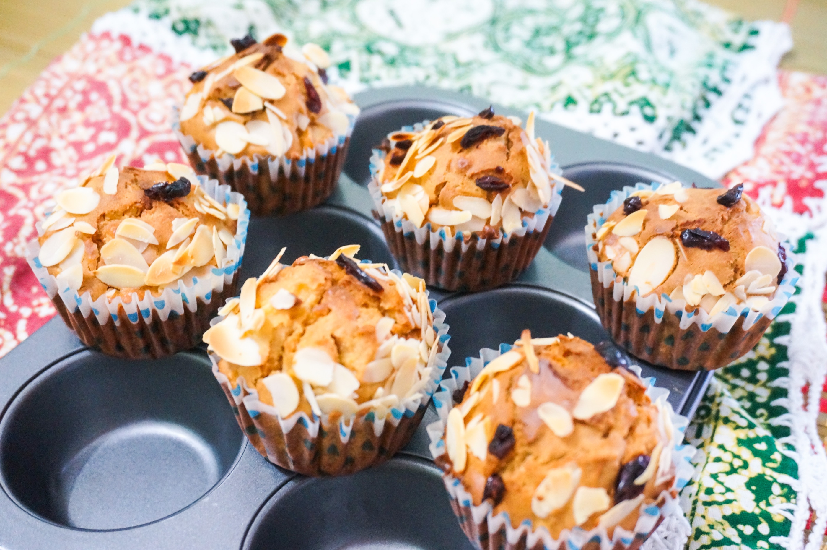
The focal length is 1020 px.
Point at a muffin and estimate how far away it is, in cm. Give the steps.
Location: (329, 361)
Opposite edges: (221, 384), (447, 336)
Size in pixels = sqrt((447 - 221)^2 + (384 - 336)^2) = 231 px
True size ≈ 6.9 cm
Distance = focal length * true size / size in pixels = 1020 * 6.9 / 231 = 30.5 cm
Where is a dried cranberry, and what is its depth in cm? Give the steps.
Location: (704, 240)
Opposite edges: (680, 235), (729, 244)
Size in pixels = sqrt((729 - 680)^2 + (244 - 235)^2) = 50 px
True size ≈ 1.6 cm
Distance = focal length * true size / size in pixels = 1020 * 1.6 / 50 = 32.6 cm
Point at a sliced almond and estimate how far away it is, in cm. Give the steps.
Location: (456, 440)
Opposite edges: (454, 407), (458, 472)
Size in pixels = sqrt((458 - 454)^2 + (472 - 407)^2) = 65 px
True size ≈ 1.8 cm
Distance = focal length * true size / size in pixels = 1020 * 1.8 / 65 = 28.2 cm
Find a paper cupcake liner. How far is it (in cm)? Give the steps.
Location: (340, 434)
Opposite edges: (247, 437), (427, 403)
Size in pixels = sqrt((427 - 247)^2 + (437 - 403)^2) = 183 px
True size ≈ 5.5 cm
Distance = focal length * true size / size in pixels = 1020 * 5.5 / 183 = 30.7 cm
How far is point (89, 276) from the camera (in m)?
0.332
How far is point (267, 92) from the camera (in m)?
0.376
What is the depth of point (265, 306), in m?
0.307
